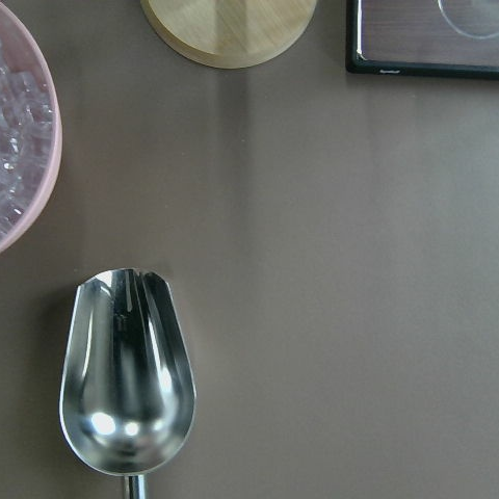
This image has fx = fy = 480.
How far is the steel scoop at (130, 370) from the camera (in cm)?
34.2
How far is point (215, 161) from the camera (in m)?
0.393
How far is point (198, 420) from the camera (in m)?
0.382
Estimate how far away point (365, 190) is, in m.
0.395
